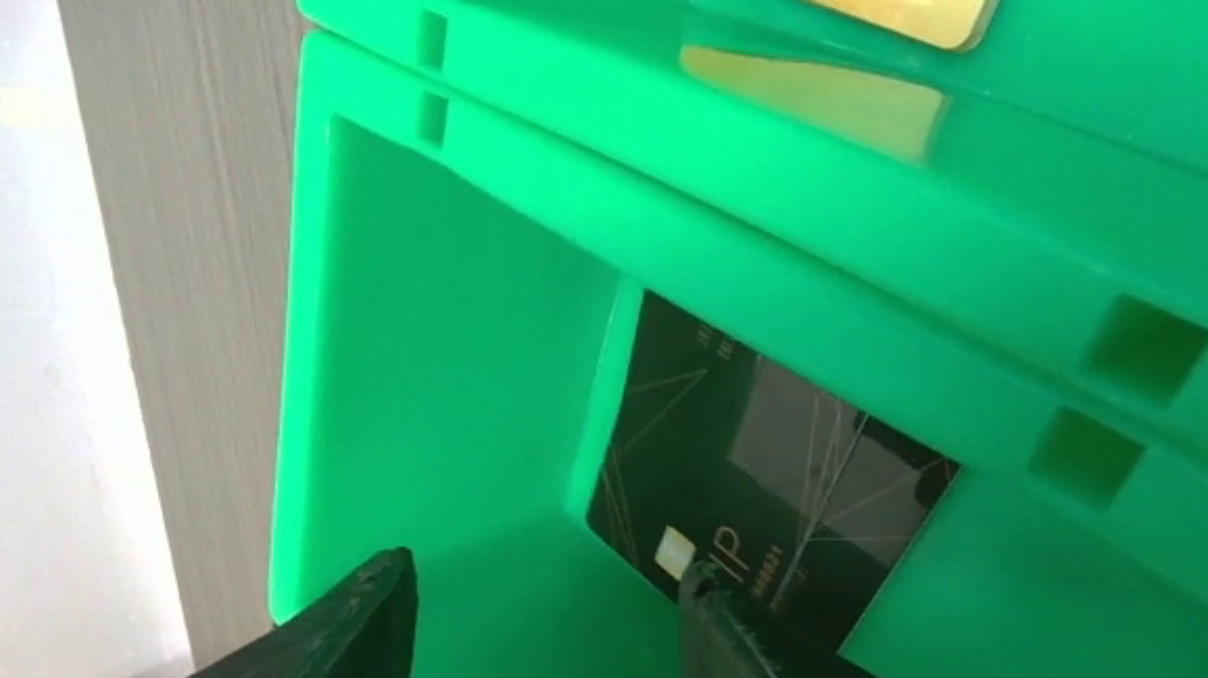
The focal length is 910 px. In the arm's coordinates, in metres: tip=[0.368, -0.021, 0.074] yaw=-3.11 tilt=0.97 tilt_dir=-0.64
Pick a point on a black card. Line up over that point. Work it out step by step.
Black card: at (754, 478)
Going straight down, the gripper lands at: (761, 499)
Gap right in the image ≈ -0.002 m
Gap up in the image ≈ 0.004 m
Image right, in the arm's axes = (cos(yaw), sin(yaw)) = (cos(-3.11), sin(-3.11)) = (-1.000, -0.032)
Image up, in the arm's axes = (-sin(yaw), cos(yaw)) = (0.032, -1.000)
Move = gap right × image right + gap up × image up = -0.002 × (-1.000, -0.032) + 0.004 × (0.032, -1.000) = (0.002, -0.004) m
Target = tip + move = (0.368, -0.021) + (0.002, -0.004) = (0.370, -0.025) m
Distance to move = √(0.002² + (-0.004)²) = 0.004 m
Lined up before moving (within 0.02 m)? 0.004 < 0.02, so yes
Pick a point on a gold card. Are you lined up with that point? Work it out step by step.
Gold card: at (933, 13)
Going straight down, the gripper lands at: (761, 499)
Gap right in the image ≈ 0.026 m
Gap up in the image ≈ 0.088 m
Image right, in the arm's axes = (cos(yaw), sin(yaw)) = (cos(-3.11), sin(-3.11)) = (-1.000, -0.032)
Image up, in the arm's axes = (-sin(yaw), cos(yaw)) = (0.032, -1.000)
Move = gap right × image right + gap up × image up = 0.026 × (-1.000, -0.032) + 0.088 × (0.032, -1.000) = (-0.023, -0.089) m
Target = tip + move = (0.368, -0.021) + (-0.023, -0.089) = (0.345, -0.110) m
Distance to move = √((-0.023)² + (-0.089)²) = 0.092 m
Lined up (within 0.02 m)? 0.092 ≥ 0.02, so no
